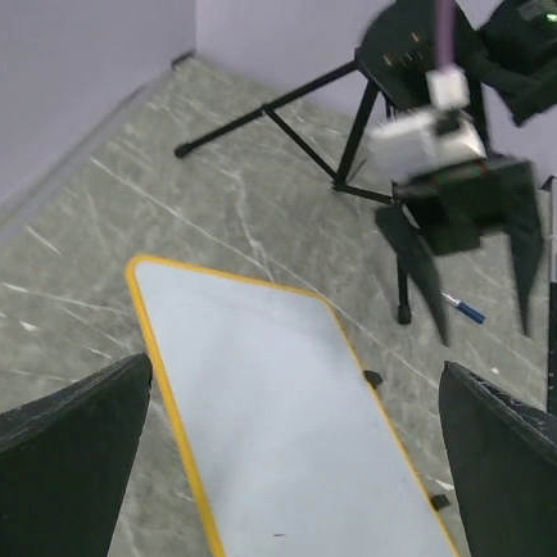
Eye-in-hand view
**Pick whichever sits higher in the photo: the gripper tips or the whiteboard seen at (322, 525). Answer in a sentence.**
The gripper tips are higher in the photo.

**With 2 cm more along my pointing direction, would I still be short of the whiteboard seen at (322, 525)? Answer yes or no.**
yes

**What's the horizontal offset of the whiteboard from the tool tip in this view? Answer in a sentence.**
The side offset from the fingertips to the whiteboard works out to 1.2 cm to the right.

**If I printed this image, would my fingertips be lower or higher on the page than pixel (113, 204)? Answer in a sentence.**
In the image, the fingertips appear lower than pixel (113, 204).

